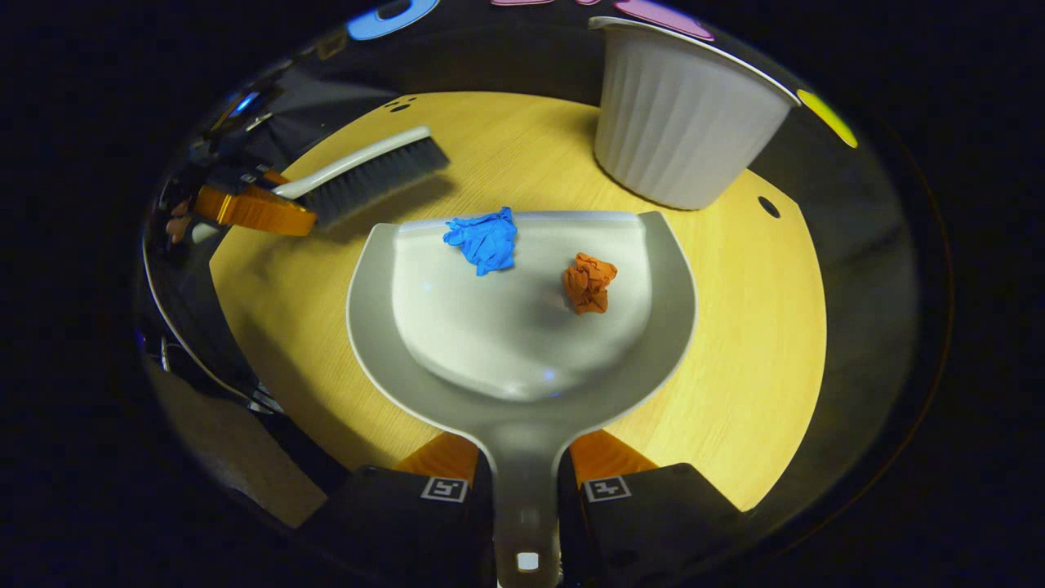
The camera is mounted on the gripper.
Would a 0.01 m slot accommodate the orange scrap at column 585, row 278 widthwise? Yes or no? No.
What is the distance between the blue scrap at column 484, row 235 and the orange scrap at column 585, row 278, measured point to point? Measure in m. About 0.069 m apart.
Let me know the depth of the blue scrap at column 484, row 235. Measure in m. I'd estimate 0.154 m.
